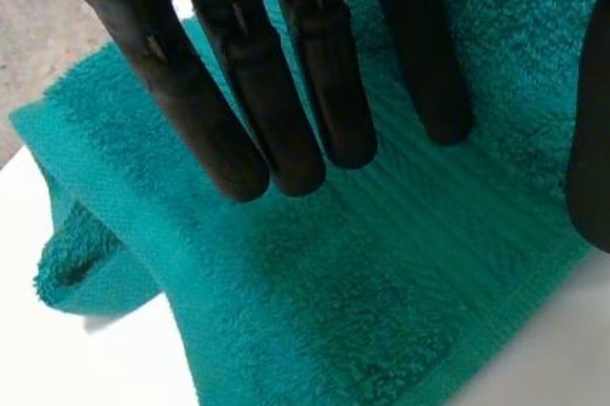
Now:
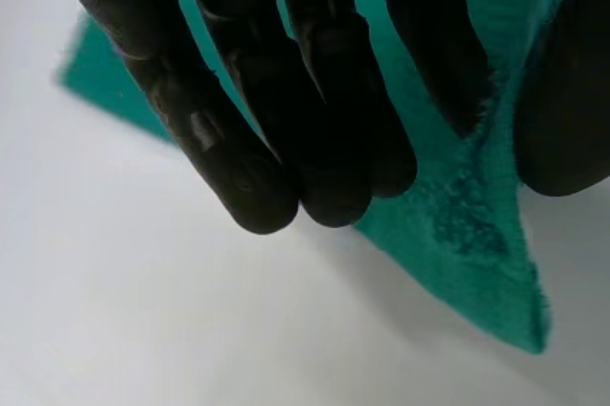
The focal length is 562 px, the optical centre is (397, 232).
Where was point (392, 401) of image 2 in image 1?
out of view
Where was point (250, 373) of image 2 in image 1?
out of view
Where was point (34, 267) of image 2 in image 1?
out of view
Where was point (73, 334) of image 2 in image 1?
out of view
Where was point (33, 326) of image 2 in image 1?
out of view
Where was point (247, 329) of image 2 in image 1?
out of view
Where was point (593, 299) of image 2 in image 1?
out of view
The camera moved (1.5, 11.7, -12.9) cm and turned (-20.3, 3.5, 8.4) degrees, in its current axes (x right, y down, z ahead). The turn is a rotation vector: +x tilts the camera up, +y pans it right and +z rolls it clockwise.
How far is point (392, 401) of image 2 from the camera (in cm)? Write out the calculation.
Match in image 1: out of view, so can't triangulate
Depth ≈ 29.0 cm
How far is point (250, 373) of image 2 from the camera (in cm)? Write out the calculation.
Match in image 1: out of view, so can't triangulate
Depth ≈ 33.5 cm
